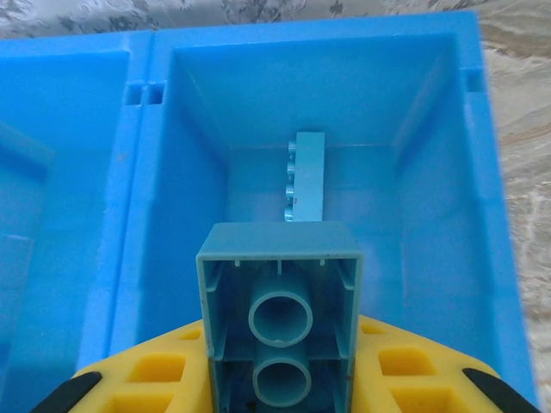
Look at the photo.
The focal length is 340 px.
Depth check: which is nearer the camera, the light blue lego at column 278, row 318 or the divider at column 142, row 172?
A. the light blue lego B. the divider
Answer:
A
Need depth of the spot at pixel column 60, row 286 from the camera.
A. 152 millimetres B. 250 millimetres
Answer:
B
Let me know the depth of the spot at pixel column 262, row 135.
A. 52 millimetres B. 239 millimetres C. 111 millimetres
Answer:
B
